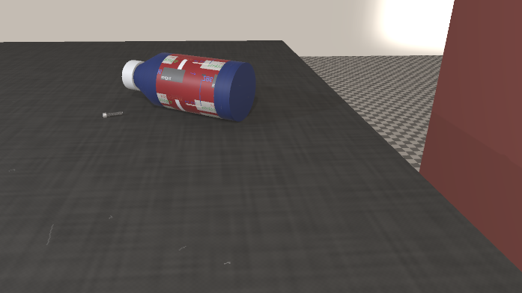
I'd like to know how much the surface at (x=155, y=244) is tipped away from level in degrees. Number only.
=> 0
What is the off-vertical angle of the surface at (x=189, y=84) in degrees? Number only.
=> 17
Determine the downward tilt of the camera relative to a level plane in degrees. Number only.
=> 26
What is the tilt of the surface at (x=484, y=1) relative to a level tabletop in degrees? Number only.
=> 90
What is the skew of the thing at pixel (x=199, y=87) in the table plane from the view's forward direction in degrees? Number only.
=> 67
